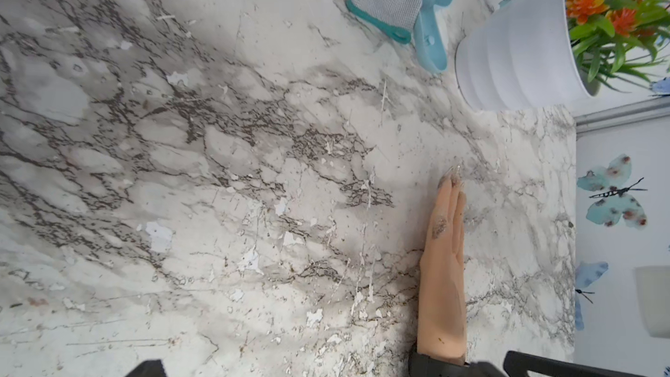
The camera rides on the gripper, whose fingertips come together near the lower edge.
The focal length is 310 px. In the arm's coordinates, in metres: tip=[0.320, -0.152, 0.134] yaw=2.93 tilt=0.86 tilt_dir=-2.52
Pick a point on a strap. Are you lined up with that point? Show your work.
Strap: at (437, 374)
Spot straight below the gripper: (190, 308)
Gap right in the picture: about 0.191 m
Gap up in the picture: about -0.067 m
Picture right, in the arm's axes = (cos(yaw), sin(yaw)) = (cos(2.93), sin(2.93)) = (-0.978, 0.210)
Picture up, in the arm's axes = (-sin(yaw), cos(yaw)) = (-0.210, -0.978)
Move = gap right * picture right + gap up * picture up = 0.191 * (-0.978, 0.210) + (-0.067) * (-0.210, -0.978) = (-0.173, 0.106) m
Target = tip + move = (0.320, -0.152) + (-0.173, 0.106) = (0.147, -0.046) m
Distance to move = sqrt((-0.173)^2 + 0.106^2) = 0.203 m
Lined up (within 0.02 m)? 0.203 >= 0.02, so no
